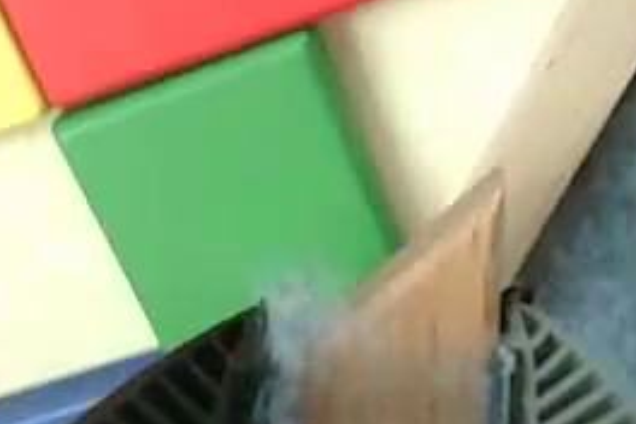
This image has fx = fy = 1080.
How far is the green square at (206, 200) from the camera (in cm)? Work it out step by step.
True size ≈ 3.6 cm
Edges: (106, 236), (362, 145)
Size in the image = √((362 - 106)² + (236 - 145)²) = 272 px
Depth = focal length × true size / size in the image = 1080 × 3.6 / 272 = 14.3 cm
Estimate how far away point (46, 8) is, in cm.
13.1
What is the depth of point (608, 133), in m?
0.143
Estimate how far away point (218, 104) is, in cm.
13.4
